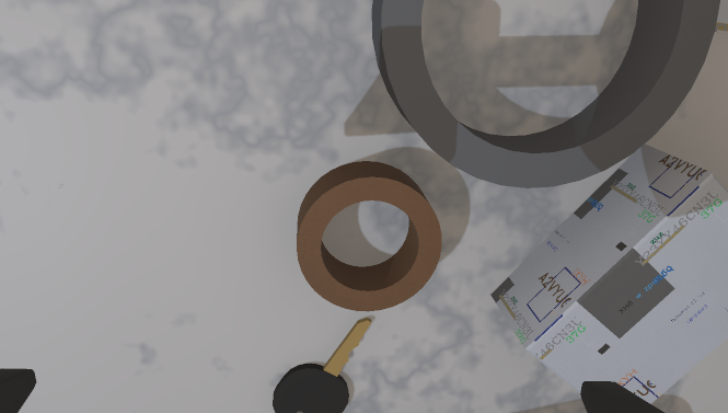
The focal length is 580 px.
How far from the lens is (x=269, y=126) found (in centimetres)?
19.0

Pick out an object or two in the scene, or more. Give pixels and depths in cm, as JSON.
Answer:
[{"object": "box", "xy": [644, 278], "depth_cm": 17.9}, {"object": "key", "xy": [318, 387], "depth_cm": 22.2}]

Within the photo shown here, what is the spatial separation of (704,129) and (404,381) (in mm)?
145

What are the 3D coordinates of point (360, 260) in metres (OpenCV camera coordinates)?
(-0.001, 0.020, 0.210)

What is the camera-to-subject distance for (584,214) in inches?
8.08

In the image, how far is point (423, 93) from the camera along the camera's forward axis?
0.167 m

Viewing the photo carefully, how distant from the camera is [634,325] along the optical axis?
0.185 meters

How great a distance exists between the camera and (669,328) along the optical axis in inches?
7.33

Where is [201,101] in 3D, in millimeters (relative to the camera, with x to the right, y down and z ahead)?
(-51, -33, 186)

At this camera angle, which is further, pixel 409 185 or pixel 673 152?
pixel 673 152

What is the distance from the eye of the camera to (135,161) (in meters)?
0.190

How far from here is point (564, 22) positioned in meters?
0.189

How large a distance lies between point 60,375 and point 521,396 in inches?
7.09

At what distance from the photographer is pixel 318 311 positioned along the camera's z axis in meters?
0.215

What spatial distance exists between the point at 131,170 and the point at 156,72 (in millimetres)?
33

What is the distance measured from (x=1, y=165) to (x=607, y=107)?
0.195 m

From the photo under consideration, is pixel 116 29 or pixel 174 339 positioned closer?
pixel 116 29
